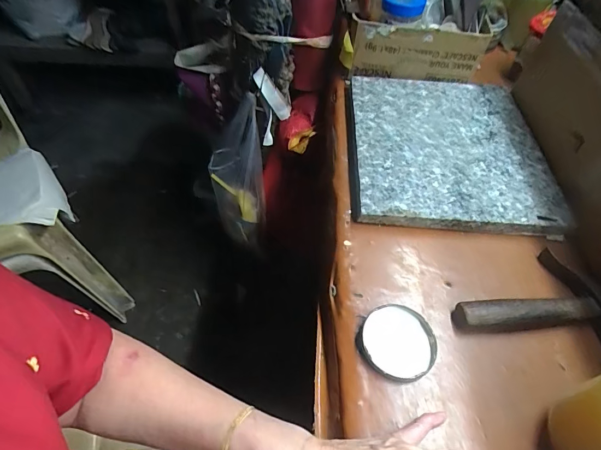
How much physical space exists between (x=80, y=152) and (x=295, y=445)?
1437 mm

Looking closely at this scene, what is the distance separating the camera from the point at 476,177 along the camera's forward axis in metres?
0.47

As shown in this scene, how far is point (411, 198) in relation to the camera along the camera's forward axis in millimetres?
445

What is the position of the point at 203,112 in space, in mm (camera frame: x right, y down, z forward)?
(-218, -253, 822)

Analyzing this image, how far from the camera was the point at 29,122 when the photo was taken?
4.660 feet

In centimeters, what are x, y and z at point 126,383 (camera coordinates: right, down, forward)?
(-14.1, 12.9, 29.7)

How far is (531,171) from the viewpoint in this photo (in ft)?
1.57

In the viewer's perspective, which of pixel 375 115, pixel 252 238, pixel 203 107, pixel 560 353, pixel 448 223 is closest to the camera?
pixel 560 353

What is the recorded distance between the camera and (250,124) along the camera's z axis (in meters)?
0.66

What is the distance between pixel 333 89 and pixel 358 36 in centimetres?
10.7

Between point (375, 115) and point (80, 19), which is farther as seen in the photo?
point (80, 19)

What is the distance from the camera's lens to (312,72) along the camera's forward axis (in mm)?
656

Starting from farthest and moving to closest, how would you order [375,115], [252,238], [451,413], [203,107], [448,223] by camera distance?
[252,238] > [203,107] > [375,115] > [448,223] > [451,413]

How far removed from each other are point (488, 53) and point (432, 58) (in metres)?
0.23

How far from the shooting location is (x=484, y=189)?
0.46m

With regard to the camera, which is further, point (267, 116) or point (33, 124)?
point (33, 124)

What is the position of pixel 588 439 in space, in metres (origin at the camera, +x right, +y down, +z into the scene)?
(0.217, 0.162, 0.276)

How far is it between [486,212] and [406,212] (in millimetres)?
98

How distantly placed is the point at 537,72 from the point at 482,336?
16.30 inches

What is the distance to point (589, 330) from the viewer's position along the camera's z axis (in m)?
0.38

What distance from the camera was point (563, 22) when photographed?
19.48 inches

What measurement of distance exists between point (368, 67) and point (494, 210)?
0.30 metres
